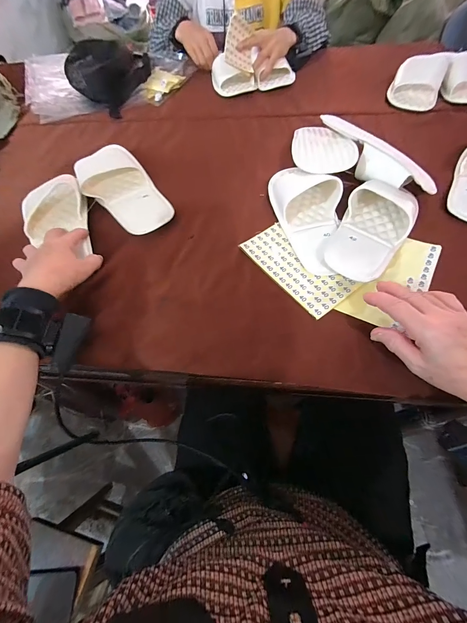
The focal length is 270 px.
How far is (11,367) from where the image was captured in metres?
0.274

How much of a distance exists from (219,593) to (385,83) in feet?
3.118

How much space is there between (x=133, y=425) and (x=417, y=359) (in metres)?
1.064

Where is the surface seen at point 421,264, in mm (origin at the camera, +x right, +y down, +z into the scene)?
(273, -68, 397)

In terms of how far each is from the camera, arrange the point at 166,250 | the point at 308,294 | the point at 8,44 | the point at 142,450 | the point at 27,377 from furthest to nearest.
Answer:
the point at 8,44
the point at 142,450
the point at 166,250
the point at 308,294
the point at 27,377

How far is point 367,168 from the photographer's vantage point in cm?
44.6

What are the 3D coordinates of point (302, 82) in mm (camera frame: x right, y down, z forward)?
(173, -577, 689)

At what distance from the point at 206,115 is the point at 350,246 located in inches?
19.58

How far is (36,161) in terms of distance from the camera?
1.933 ft

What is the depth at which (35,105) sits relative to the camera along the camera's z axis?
658mm

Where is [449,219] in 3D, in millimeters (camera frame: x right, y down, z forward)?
(348, -148, 441)

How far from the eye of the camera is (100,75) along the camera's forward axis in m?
0.646

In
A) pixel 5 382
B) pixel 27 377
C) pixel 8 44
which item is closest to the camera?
pixel 5 382

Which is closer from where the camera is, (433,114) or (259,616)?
(259,616)

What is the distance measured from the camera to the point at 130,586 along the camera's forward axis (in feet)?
0.724

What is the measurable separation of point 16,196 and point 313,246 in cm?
57.0

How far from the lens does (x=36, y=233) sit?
464mm

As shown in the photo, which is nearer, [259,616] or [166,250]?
[259,616]

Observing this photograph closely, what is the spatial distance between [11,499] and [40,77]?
999mm

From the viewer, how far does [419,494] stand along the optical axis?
88.5cm

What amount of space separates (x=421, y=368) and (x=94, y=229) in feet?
1.659

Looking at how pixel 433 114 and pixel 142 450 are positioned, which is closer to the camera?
pixel 433 114

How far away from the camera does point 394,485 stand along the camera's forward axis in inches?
20.30
